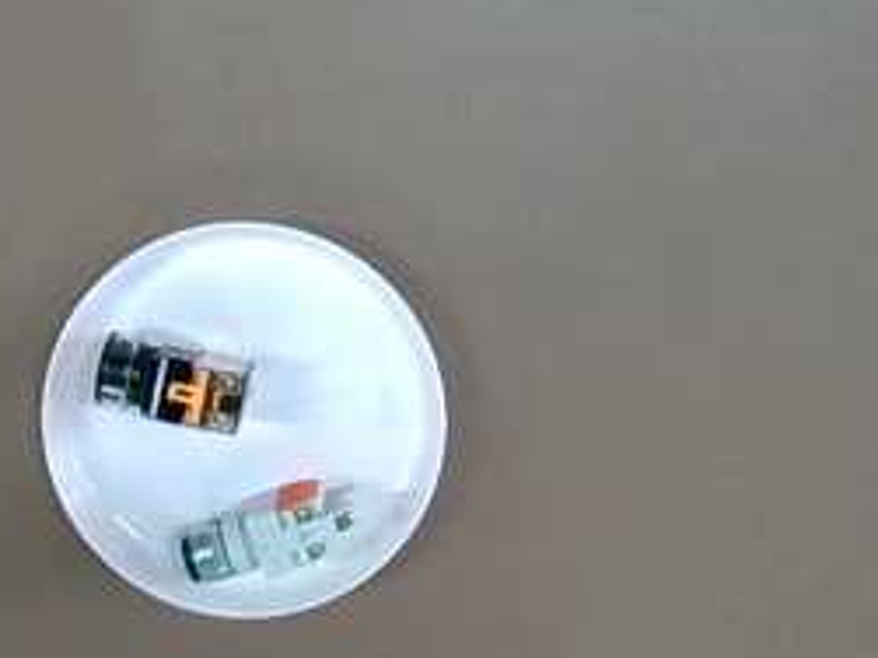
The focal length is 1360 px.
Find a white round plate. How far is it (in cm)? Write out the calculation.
Position in the image: (348, 397)
Opposite edges: (102, 279), (384, 561)
Size in the image = √((384 − 102)² + (561 − 279)²) = 399 px
Physical size ≈ 18.3 cm
Distance from the camera = focal length × physical size / size in the image = 1360 × 18.3 / 399 = 62.4 cm
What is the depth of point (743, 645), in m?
0.65
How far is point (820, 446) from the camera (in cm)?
63.5
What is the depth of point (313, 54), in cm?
62.0
